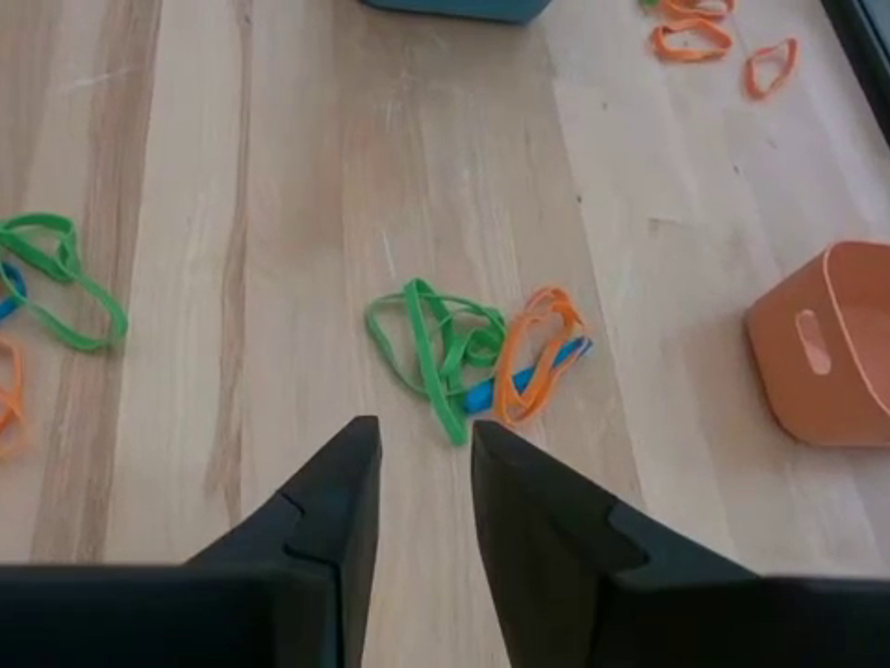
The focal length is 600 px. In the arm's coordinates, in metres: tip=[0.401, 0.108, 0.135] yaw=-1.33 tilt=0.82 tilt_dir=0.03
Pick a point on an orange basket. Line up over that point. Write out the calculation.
Orange basket: pixel (859, 286)
Where the gripper would land: (320, 532)
Offset right in the picture ≈ 0.305 m
Offset up in the picture ≈ 0.141 m
Picture right, in the arm's axes = (cos(yaw), sin(yaw)) = (cos(-1.33), sin(-1.33)) = (0.238, -0.971)
Picture up, in the arm's axes = (-sin(yaw), cos(yaw)) = (0.971, 0.238)
Move = offset right × picture right + offset up × picture up = 0.305 × (0.238, -0.971) + 0.141 × (0.971, 0.238) = (0.210, -0.263) m
New position = tip + move = (0.401, 0.108) + (0.210, -0.263) = (0.611, -0.155) m
Length of the move = √(0.210² + (-0.263)²) = 0.337 m
Lined up to begin with (within 0.02 m)? 0.337 ≥ 0.02, so no
